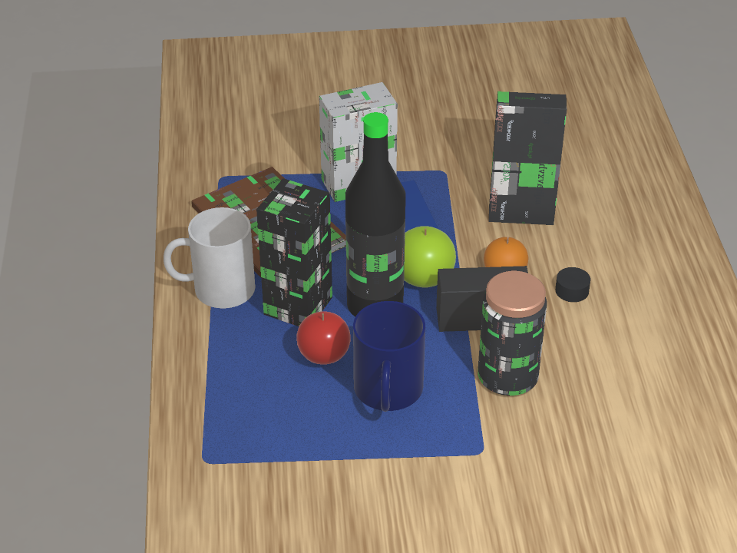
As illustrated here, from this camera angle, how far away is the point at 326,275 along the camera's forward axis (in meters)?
1.84

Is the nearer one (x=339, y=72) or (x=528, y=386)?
(x=528, y=386)

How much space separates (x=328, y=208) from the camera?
5.849ft

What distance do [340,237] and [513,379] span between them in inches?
14.49

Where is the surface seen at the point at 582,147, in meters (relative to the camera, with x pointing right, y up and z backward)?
(0.326, 0.196, -2.141)

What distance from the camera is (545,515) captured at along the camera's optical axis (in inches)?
63.66

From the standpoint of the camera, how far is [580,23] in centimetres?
240.5

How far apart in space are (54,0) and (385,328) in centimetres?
218.5

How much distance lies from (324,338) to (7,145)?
164.0 cm

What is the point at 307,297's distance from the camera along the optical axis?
1806 millimetres

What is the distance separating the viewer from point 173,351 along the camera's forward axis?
1.82 m

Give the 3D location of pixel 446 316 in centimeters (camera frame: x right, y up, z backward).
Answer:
(10.1, -5.2, -182.3)

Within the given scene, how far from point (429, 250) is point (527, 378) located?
9.05 inches

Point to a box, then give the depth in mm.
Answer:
(295, 251), 1761 mm

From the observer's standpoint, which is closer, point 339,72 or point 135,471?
point 339,72

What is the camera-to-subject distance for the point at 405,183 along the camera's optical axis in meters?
2.02

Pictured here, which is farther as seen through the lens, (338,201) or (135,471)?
(135,471)

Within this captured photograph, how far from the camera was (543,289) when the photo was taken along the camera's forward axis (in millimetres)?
1681
